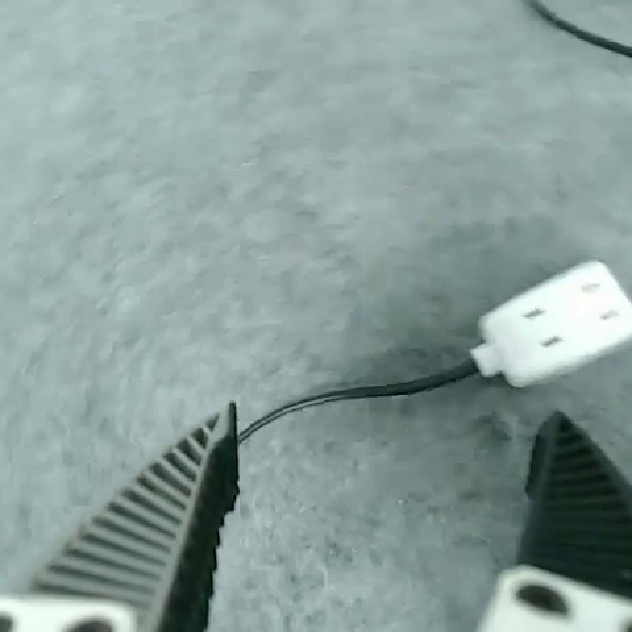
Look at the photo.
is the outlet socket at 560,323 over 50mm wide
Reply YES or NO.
NO

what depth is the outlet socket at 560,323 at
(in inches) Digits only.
8.5

